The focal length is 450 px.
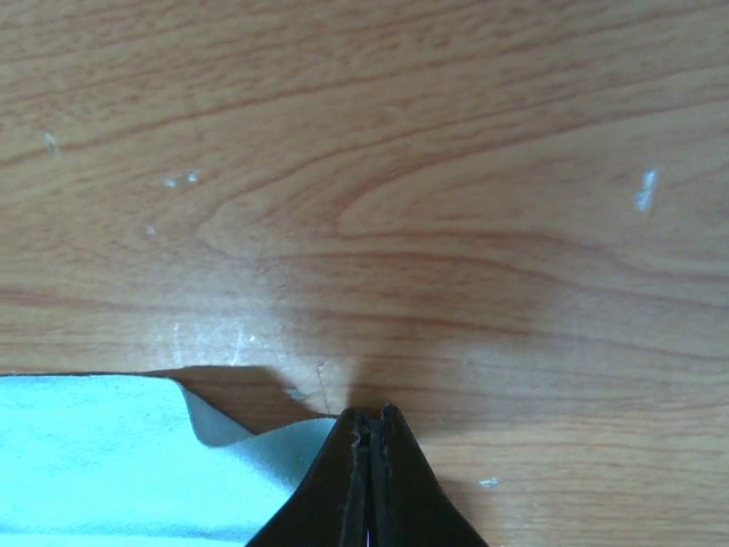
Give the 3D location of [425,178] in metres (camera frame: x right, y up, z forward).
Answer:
(0.010, 0.015, 0.073)

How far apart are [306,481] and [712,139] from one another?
79mm

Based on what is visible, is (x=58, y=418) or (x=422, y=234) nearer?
(x=422, y=234)

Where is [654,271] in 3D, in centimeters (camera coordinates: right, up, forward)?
(5.0, 0.0, 7.6)

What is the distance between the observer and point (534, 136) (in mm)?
69

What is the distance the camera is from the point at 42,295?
90 millimetres

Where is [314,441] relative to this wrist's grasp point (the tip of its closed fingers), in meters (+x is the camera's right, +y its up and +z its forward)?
(-0.012, -0.005, 0.001)

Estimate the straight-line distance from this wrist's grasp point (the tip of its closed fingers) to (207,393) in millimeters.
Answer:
36

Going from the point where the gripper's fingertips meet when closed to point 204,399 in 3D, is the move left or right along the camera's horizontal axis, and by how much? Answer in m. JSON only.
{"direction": "left", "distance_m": 0.036}

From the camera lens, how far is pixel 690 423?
88mm

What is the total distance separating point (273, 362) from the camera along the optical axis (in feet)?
0.300

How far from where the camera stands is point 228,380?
9.4 cm

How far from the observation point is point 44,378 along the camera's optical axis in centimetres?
9.9

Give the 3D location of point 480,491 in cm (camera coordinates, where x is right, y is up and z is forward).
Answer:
(2.6, -5.0, 10.1)

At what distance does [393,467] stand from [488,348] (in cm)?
3.1

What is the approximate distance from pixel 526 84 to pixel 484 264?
30 mm

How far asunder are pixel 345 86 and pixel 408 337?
0.152 feet

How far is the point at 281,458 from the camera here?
10.0 cm

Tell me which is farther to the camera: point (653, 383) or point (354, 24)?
point (653, 383)

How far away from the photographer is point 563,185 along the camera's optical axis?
72 mm

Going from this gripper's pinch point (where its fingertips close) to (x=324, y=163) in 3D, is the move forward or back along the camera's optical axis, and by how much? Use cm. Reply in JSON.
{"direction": "back", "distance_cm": 2.2}

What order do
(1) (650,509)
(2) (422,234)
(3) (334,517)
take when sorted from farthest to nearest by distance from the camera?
(1) (650,509), (2) (422,234), (3) (334,517)

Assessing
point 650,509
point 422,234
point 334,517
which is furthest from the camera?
point 650,509

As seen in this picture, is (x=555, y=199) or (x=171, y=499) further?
(x=171, y=499)

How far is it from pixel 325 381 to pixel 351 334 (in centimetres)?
1.3

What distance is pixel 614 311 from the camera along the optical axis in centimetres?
8.0

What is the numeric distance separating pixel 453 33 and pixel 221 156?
0.136ft
